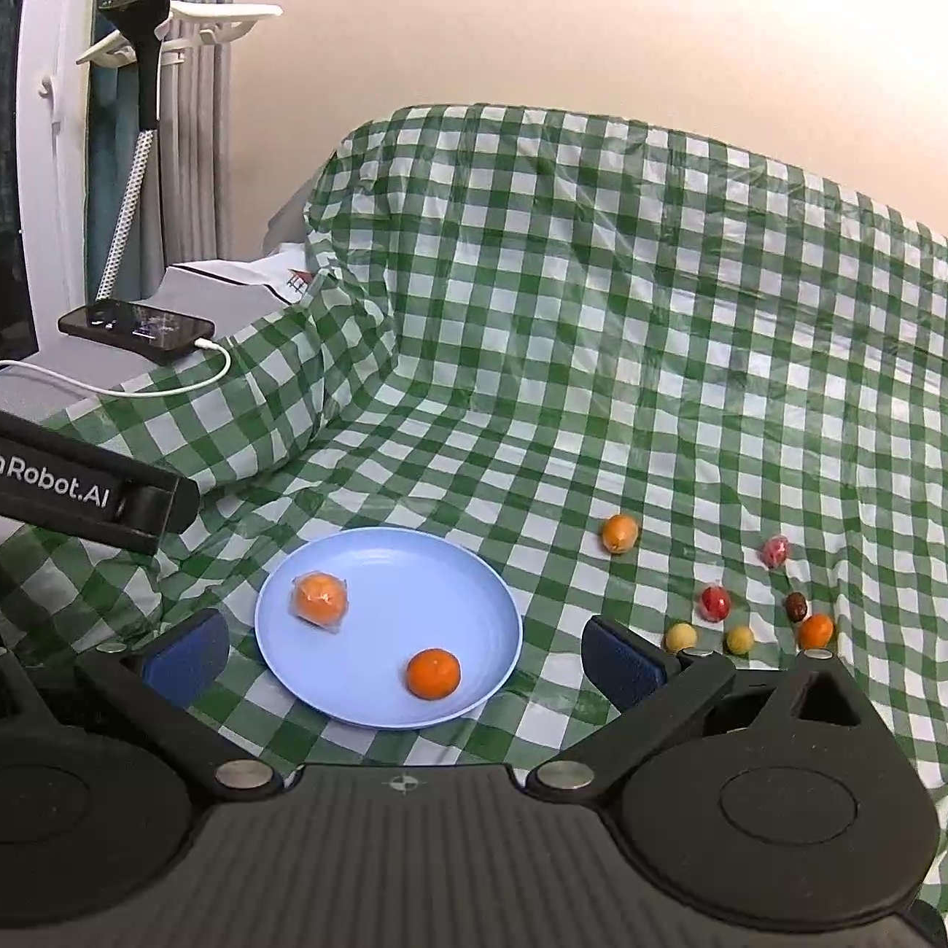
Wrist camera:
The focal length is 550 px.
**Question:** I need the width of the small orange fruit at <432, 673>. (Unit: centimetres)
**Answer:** around 3.7 centimetres

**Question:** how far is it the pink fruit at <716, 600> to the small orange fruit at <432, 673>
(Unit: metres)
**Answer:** around 0.273 metres

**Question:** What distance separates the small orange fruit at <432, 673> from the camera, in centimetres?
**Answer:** around 35.6 centimetres

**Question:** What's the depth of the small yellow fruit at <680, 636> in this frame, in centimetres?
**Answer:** around 39.9 centimetres

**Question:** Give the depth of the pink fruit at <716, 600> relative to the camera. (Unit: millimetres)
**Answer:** around 428 millimetres

